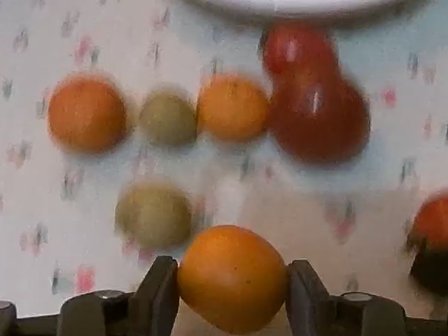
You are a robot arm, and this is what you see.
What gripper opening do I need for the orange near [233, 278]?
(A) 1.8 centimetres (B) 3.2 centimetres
B
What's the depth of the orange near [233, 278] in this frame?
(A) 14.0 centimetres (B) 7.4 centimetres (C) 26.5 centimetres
A
